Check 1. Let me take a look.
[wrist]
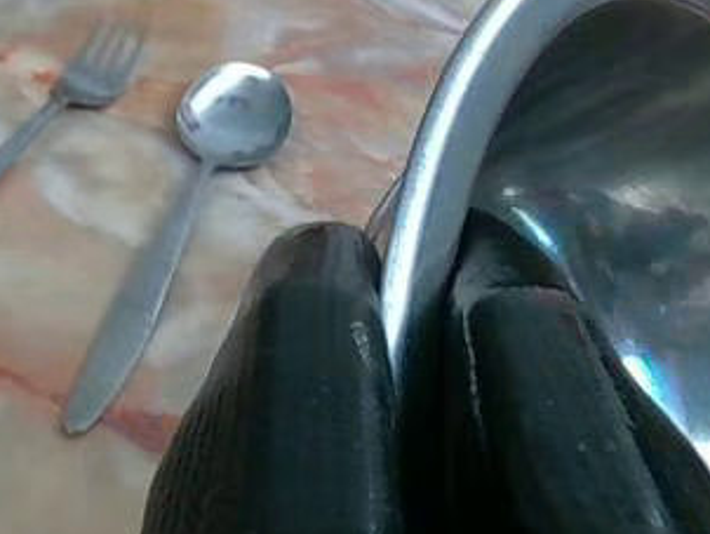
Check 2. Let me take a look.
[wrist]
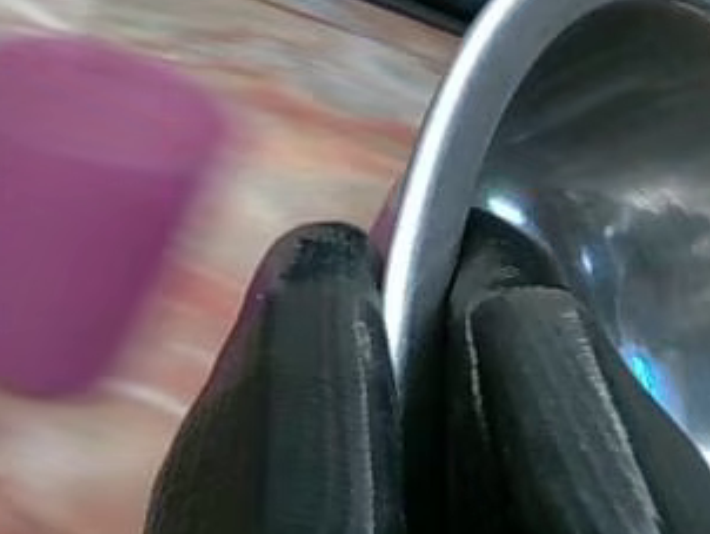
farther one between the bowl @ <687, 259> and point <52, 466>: Point <52, 466>
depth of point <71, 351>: 0.261 m
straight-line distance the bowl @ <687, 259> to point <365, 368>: 0.109 m
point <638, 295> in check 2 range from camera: 0.163 m
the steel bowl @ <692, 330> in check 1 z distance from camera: 0.164 m
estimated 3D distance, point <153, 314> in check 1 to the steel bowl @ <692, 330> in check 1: 0.141 m
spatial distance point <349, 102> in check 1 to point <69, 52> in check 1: 0.116 m
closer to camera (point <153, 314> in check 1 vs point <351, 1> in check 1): Point <153, 314> in check 1
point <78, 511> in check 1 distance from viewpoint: 0.198 m
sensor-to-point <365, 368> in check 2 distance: 0.068 m
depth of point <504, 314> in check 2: 0.074 m
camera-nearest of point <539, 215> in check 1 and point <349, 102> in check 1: Point <539, 215> in check 1
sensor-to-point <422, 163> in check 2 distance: 0.085 m
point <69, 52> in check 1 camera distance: 0.368 m
